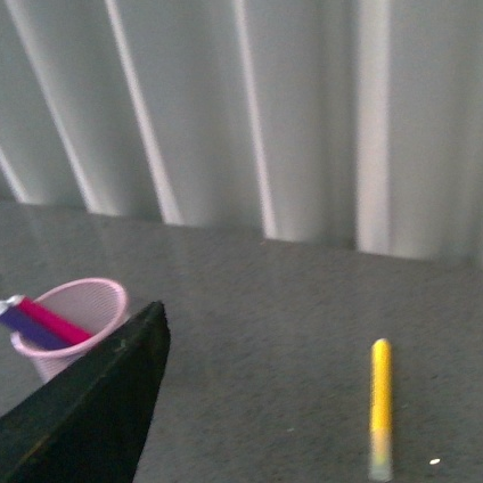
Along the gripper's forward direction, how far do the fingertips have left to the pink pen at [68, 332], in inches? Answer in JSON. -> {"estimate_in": 8.5}
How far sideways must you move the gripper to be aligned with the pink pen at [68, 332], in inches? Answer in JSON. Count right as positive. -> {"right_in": -8.4}
